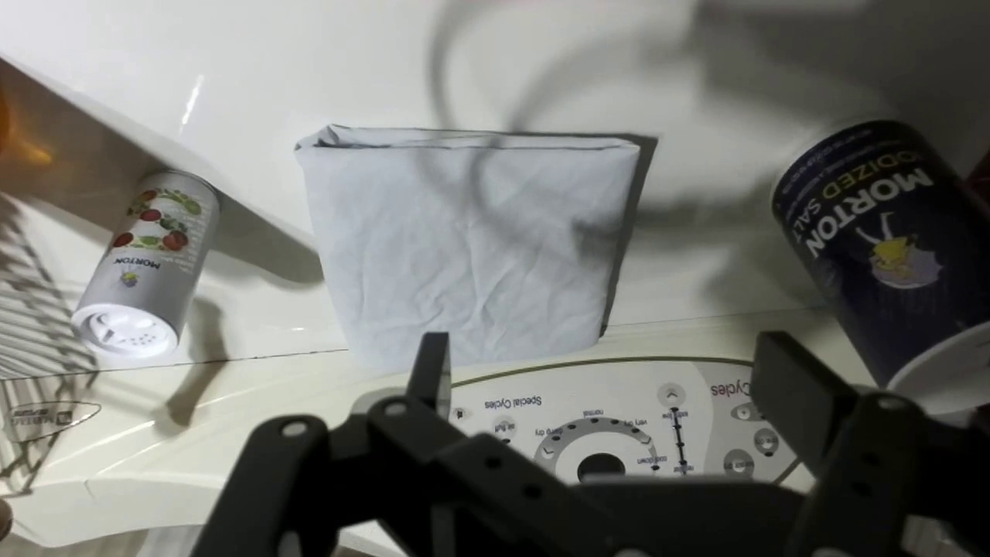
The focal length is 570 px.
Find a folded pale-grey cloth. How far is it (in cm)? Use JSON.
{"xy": [472, 247], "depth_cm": 31.6}
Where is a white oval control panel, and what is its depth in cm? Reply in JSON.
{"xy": [610, 406], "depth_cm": 41.4}
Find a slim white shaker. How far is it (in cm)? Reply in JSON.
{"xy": [157, 251], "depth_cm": 25.6}
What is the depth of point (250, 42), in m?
0.246
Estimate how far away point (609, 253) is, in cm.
33.4
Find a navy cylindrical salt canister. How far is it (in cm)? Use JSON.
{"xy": [882, 256], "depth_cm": 26.9}
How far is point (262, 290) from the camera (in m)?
0.365
